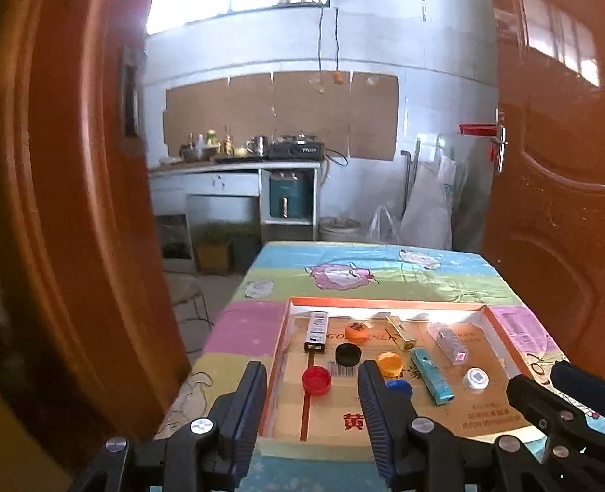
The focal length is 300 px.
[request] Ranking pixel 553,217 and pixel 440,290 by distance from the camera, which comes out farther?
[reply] Pixel 553,217
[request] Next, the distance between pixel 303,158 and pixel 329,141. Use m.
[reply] 0.53 m
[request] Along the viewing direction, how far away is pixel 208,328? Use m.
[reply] 1.42 m
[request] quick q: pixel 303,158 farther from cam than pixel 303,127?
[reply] No
